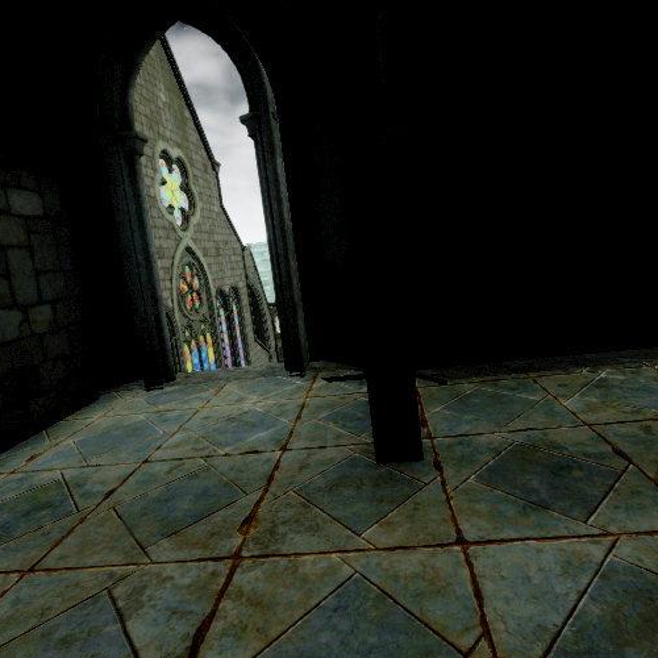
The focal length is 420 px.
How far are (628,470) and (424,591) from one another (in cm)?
160

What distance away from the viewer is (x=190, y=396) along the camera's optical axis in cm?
537

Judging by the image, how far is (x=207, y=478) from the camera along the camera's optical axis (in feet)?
10.8

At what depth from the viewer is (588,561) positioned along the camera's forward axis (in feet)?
6.64

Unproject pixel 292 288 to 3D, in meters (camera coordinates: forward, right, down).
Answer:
(5.33, -0.46, -0.54)

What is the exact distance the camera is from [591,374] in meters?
4.29

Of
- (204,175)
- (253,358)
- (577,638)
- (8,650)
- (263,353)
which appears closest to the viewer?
(577,638)

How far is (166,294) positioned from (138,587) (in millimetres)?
16910

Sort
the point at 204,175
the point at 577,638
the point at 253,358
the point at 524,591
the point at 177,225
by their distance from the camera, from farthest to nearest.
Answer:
the point at 253,358 → the point at 204,175 → the point at 177,225 → the point at 524,591 → the point at 577,638

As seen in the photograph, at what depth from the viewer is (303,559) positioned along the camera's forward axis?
2.32 meters

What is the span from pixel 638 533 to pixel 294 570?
1.73 metres

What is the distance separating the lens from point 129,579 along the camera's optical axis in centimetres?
237

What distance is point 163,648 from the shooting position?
1935mm

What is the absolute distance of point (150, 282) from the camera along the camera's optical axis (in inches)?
224

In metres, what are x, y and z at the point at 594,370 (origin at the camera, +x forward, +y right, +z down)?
(4.39, 2.79, 0.42)

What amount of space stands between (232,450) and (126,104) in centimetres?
456

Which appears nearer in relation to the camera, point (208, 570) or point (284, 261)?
point (208, 570)

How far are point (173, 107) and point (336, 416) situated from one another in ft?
68.7

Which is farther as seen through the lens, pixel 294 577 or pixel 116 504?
pixel 116 504

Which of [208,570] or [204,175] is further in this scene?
[204,175]

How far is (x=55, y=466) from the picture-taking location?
3.89m

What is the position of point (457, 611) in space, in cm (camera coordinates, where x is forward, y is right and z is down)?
(188, 55, 118)

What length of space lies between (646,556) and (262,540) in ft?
6.32
